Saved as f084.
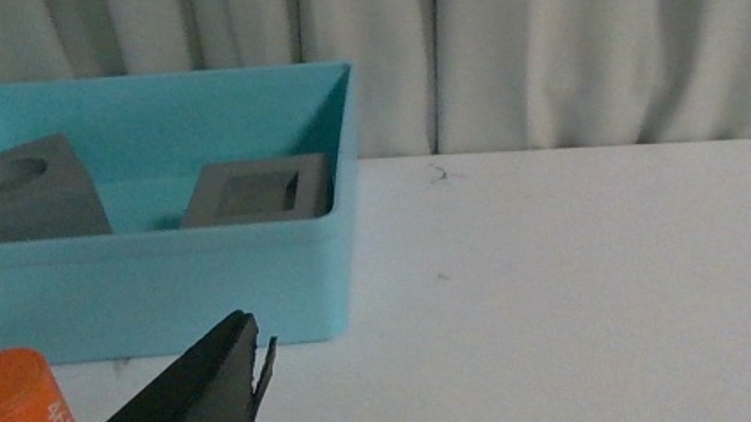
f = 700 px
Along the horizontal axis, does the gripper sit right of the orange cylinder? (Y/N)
Y
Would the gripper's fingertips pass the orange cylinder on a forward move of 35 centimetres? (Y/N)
Y
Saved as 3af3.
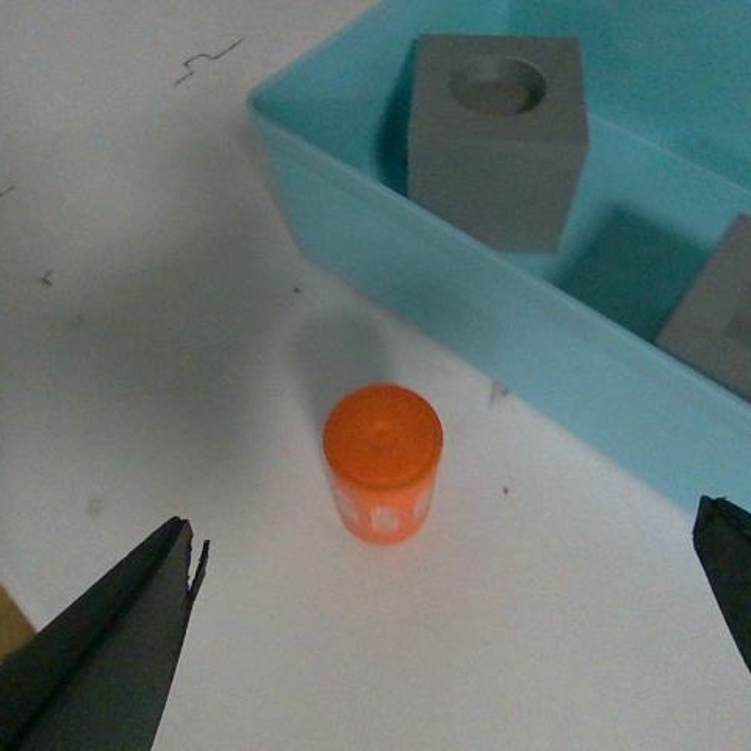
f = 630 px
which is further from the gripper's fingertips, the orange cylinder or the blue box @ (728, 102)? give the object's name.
blue box
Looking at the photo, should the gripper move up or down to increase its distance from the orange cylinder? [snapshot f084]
up
